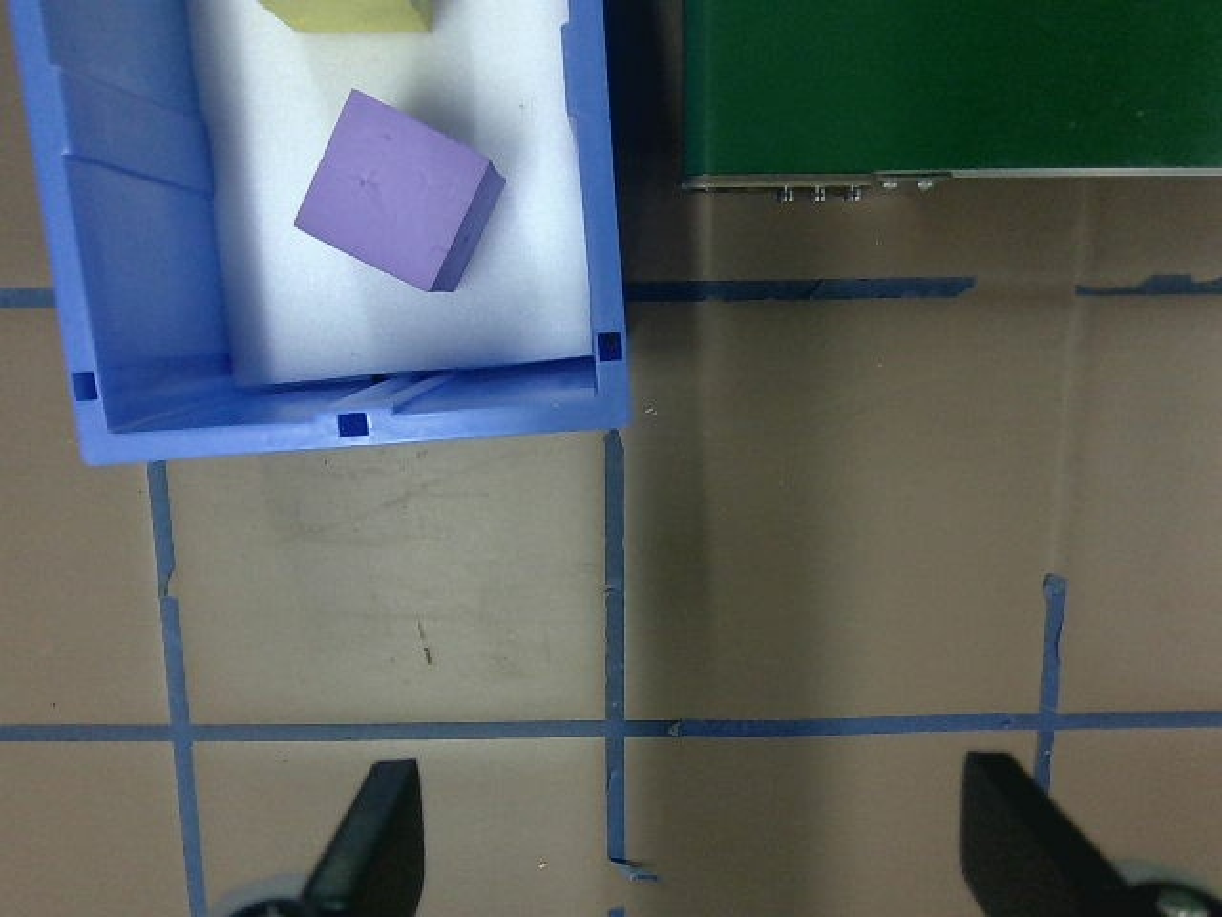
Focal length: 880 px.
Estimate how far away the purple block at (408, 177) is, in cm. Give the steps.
Real size ≈ 5.8 cm
Endpoints: (369, 261), (432, 129)
Size in pixels = √((432 - 369)² + (261 - 129)²) = 146 px
Depth = focal length · real size / size in pixels = 880 · 5.8 / 146 = 35.0 cm
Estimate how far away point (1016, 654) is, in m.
0.48
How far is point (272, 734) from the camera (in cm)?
49.4
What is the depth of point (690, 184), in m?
0.38
